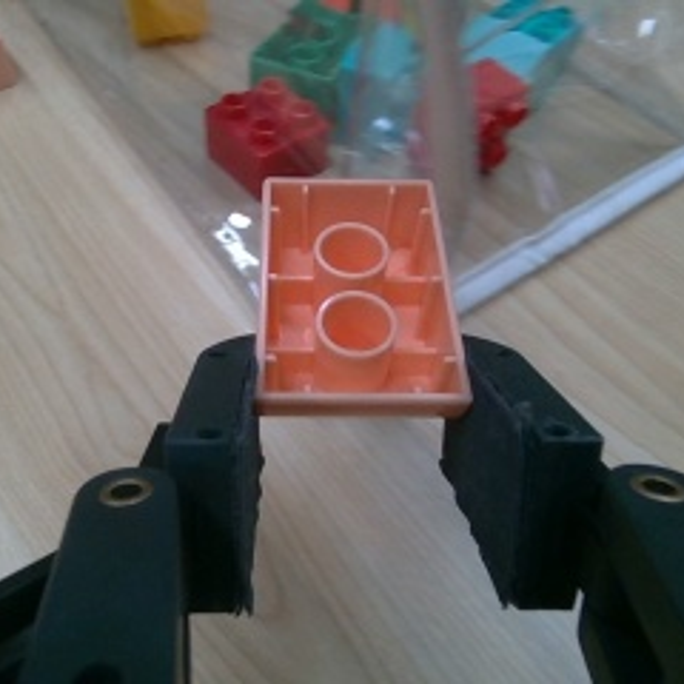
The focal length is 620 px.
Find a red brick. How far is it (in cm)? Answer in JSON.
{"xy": [269, 135], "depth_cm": 19.9}
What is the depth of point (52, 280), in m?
0.188
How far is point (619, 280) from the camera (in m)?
0.203
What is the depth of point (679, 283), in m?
0.204
